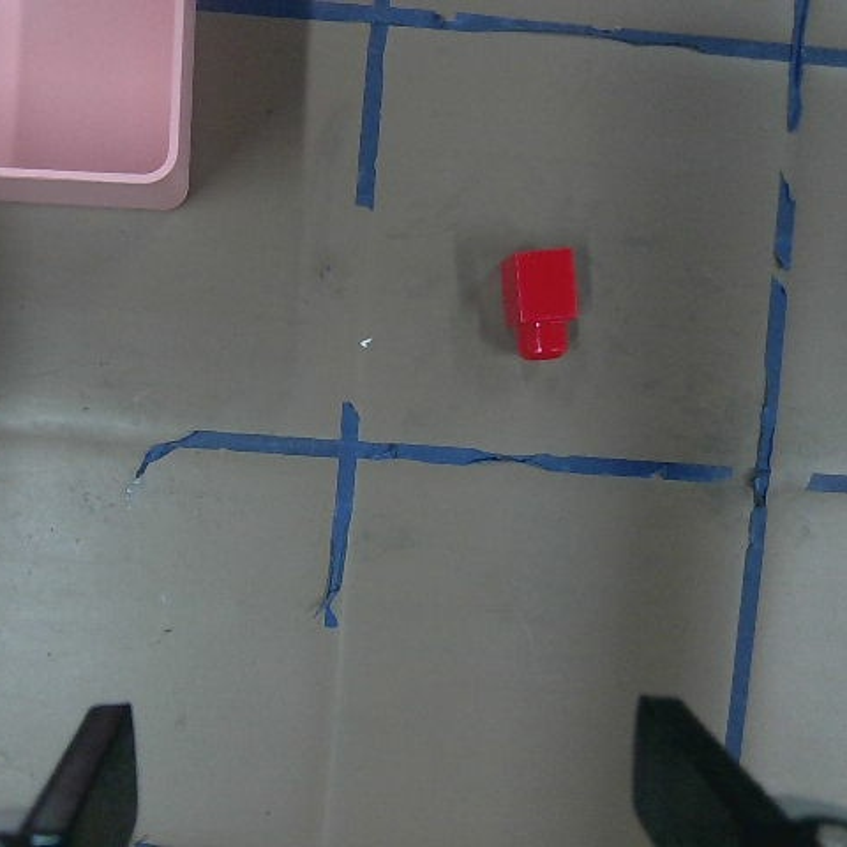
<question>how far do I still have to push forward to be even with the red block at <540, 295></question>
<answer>27.9 centimeters</answer>
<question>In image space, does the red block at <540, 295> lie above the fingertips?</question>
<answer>yes</answer>
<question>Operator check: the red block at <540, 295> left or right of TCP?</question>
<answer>right</answer>
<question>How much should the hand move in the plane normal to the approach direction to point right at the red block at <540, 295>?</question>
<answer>10.2 centimeters right, 9.4 centimeters up</answer>
